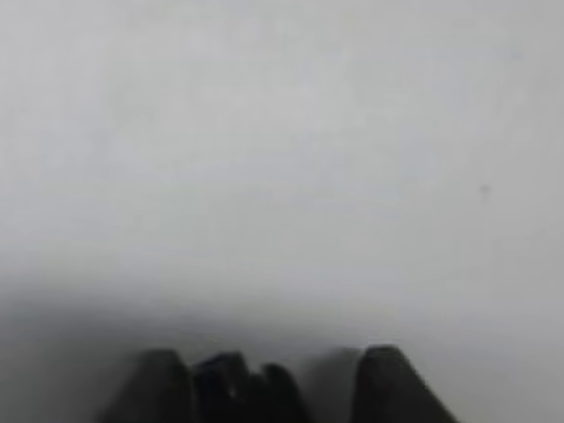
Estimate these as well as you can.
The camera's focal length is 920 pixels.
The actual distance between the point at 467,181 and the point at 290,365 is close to 3.3 cm.
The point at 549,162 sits 11.9 cm from the camera.
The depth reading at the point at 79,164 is 11.5 cm.
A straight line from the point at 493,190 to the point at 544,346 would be 2.1 cm long.
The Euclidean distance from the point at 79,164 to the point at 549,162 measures 6.0 cm.
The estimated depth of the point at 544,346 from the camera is 11.9 cm.
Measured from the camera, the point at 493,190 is 11.9 cm away.
